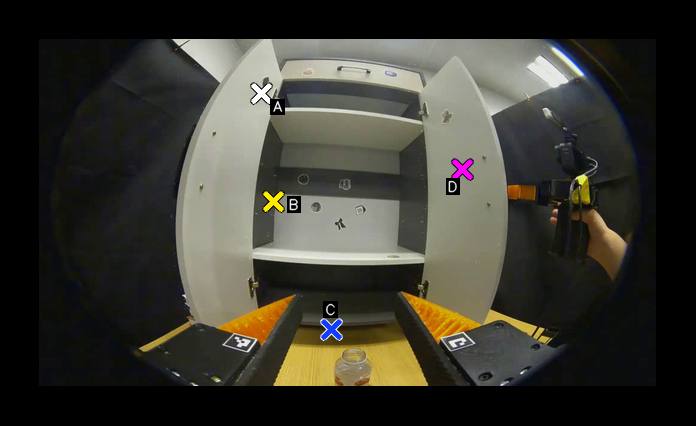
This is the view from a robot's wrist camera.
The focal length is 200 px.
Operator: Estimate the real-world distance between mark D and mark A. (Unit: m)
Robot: Approx. 0.496 m
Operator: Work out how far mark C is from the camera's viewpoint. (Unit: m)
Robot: Approx. 0.537 m
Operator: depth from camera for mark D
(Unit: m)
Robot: Approx. 0.343 m
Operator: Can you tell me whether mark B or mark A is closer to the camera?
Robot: Mark A
